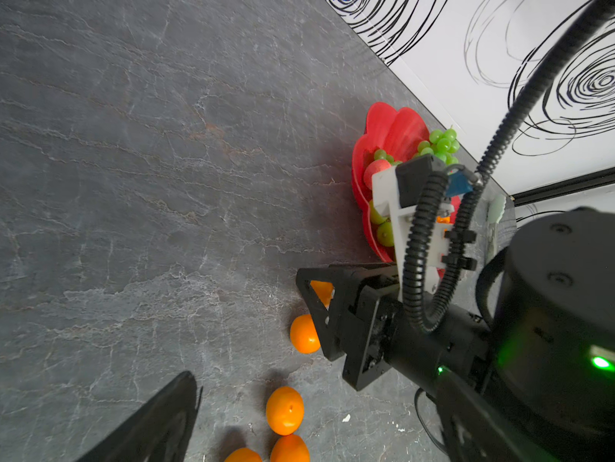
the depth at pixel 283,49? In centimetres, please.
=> 32.1cm from the camera.
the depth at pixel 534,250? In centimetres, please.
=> It's about 9.4cm away.
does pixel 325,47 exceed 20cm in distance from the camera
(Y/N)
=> Y
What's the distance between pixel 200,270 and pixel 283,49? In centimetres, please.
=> It comes to 26.7cm.
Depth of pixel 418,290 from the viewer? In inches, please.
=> That's 4.6in.
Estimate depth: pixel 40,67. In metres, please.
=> That's 0.185m.
